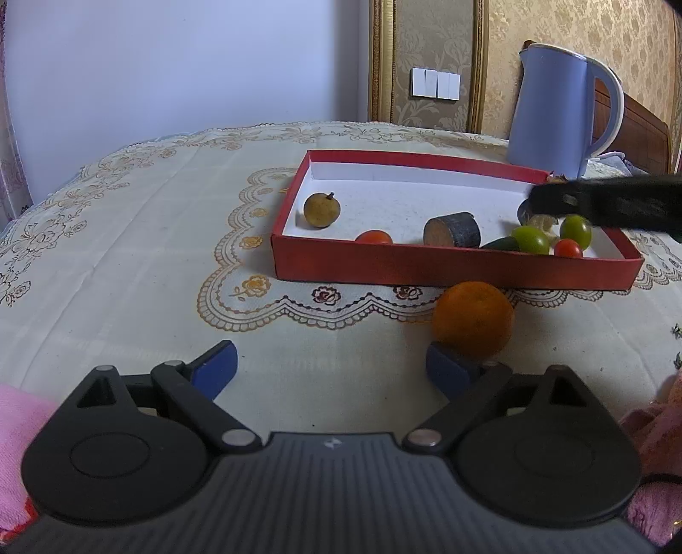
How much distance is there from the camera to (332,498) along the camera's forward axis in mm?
44

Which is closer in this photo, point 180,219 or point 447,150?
point 180,219

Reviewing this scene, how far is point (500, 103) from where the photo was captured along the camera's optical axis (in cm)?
89.7

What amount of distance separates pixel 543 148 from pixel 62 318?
61.2cm

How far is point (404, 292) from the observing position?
0.195m

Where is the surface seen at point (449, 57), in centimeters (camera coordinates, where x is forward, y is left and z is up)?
(75.6, -35.0, 64.3)

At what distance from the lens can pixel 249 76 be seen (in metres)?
0.763

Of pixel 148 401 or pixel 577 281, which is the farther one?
pixel 577 281

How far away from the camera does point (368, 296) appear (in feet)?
0.627

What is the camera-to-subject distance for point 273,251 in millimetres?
189

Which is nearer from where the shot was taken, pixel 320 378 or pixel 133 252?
pixel 320 378

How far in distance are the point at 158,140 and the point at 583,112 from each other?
0.826 m

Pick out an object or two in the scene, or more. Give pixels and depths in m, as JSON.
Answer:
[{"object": "red box", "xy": [448, 266], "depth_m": 0.186}, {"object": "orange", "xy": [472, 319], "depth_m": 0.138}]

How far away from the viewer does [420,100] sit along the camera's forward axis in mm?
824

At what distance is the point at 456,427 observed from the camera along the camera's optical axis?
0.205 feet

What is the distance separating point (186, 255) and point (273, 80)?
2.541ft

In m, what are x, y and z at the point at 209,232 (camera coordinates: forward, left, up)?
(0.254, 0.106, 0.032)

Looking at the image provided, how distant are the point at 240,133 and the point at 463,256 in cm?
52.3
